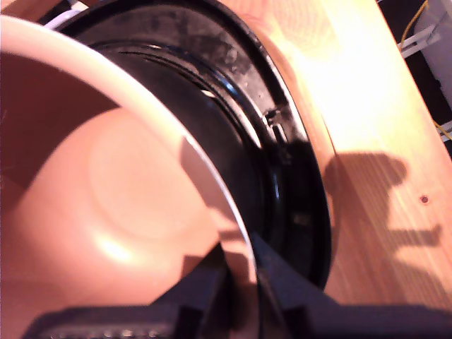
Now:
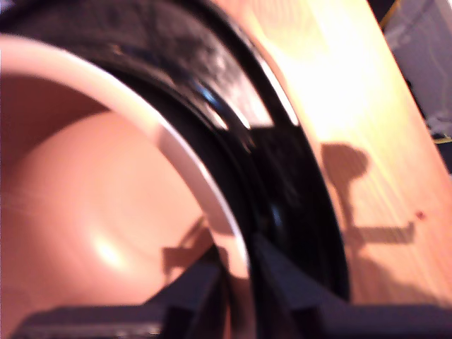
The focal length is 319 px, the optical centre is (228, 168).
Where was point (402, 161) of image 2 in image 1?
[407, 149]
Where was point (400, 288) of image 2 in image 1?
[405, 266]
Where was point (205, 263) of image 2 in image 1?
on the gripper
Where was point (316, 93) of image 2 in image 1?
[329, 87]
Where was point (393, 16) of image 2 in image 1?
[421, 15]
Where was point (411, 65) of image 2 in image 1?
[440, 63]
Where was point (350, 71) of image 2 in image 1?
[361, 68]
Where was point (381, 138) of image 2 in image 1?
[389, 128]
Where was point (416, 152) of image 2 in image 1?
[421, 141]
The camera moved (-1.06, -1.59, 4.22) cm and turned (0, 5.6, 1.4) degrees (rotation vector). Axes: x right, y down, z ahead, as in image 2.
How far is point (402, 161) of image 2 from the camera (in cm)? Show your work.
Same point in image 1: (407, 149)
Lens distortion: small
With the camera's turn undone = (407, 149) rotated by (0, -5.6, -1.4) degrees = (368, 146)
Disparity in x = 368 - 402 = -34 px
Pixels from centre = 368 - 228 = 140 px
Depth = (focal length × move right - pixels from centre × move ahead) / disparity = (319 × (-1.06) - 140 × 4.22) / (-34) = (-338.14 - 590.8) / (-34) = -928.94 / (-34) = 27.3 cm
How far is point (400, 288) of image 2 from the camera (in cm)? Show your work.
Same point in image 1: (405, 266)
Lens distortion: small
With the camera's turn undone = (405, 266) rotated by (0, -5.6, -1.4) degrees = (368, 258)
Disparity in x = 368 - 400 = -32 px
Pixels from centre = 368 - 228 = 140 px
Depth = (focal length × move right - pixels from centre × move ahead) / disparity = (319 × (-1.06) - 140 × 4.22) / (-32) = (-338.14 - 590.8) / (-32) = -928.94 / (-32) = 29.0 cm
